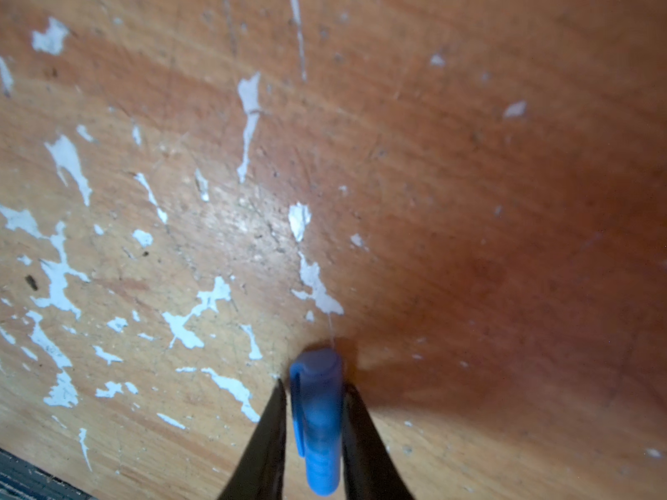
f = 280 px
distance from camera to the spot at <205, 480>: 14.6 cm
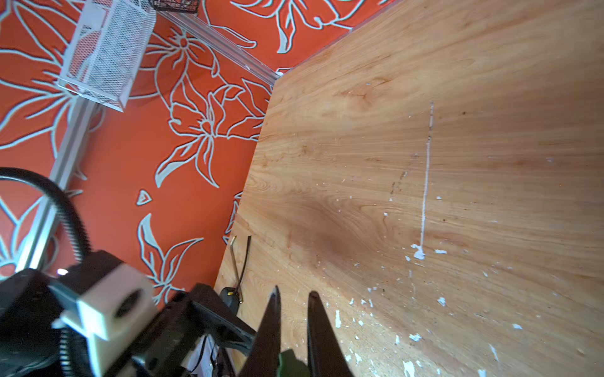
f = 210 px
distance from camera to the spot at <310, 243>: 37.4 cm
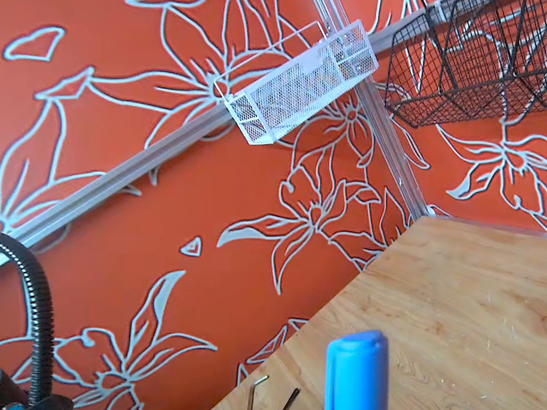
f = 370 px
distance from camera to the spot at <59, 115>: 70.0 cm
